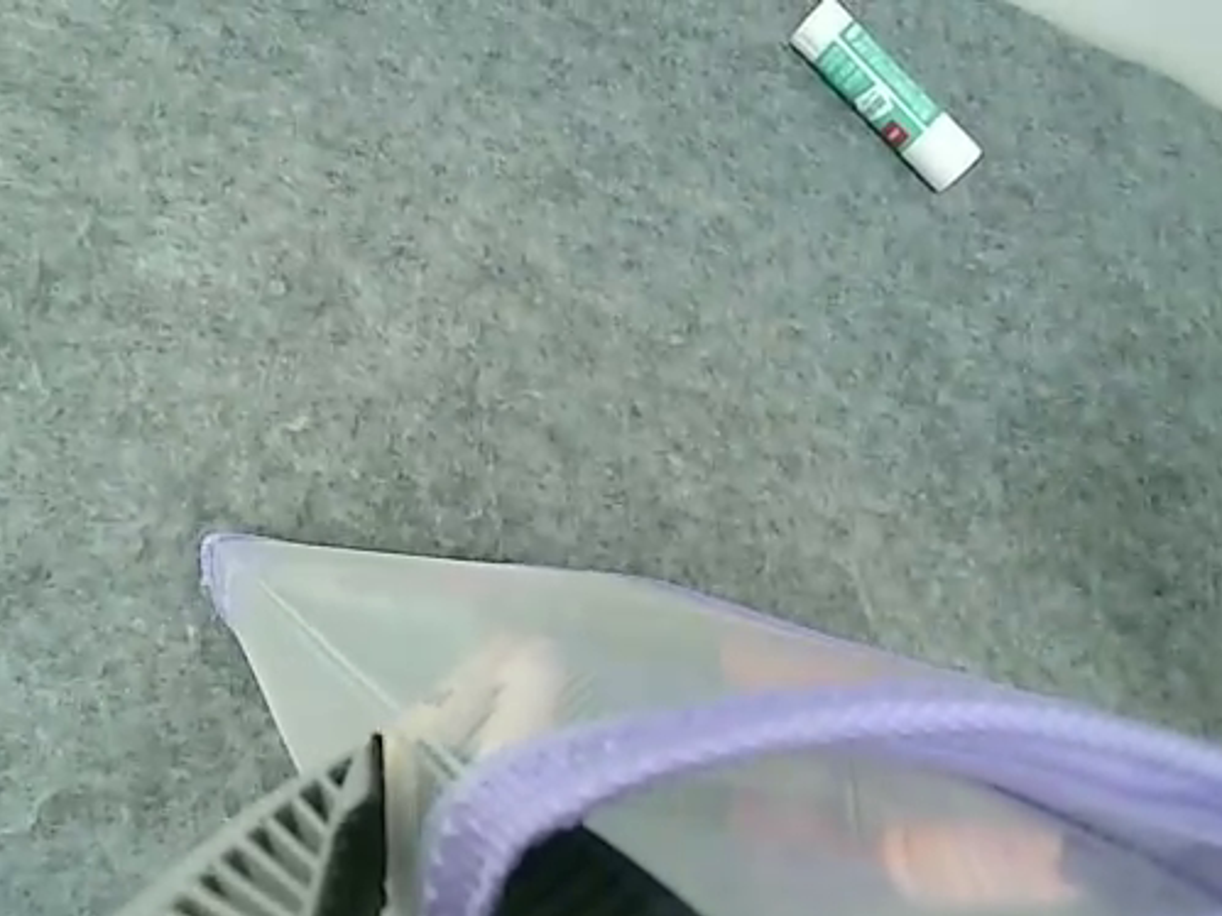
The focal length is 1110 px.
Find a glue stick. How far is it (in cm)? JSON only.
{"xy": [882, 91], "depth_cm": 34.7}
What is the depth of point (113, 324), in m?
0.264
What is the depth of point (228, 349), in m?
0.273
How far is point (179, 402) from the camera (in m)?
0.266
